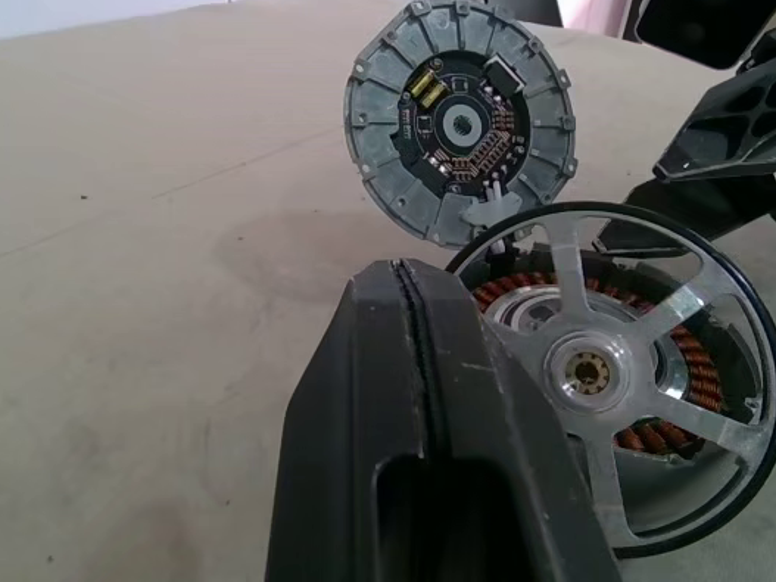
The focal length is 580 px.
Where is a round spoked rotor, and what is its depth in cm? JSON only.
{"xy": [695, 361], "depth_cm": 13.9}
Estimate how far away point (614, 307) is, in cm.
12.2
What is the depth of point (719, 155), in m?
0.163
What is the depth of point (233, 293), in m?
0.225
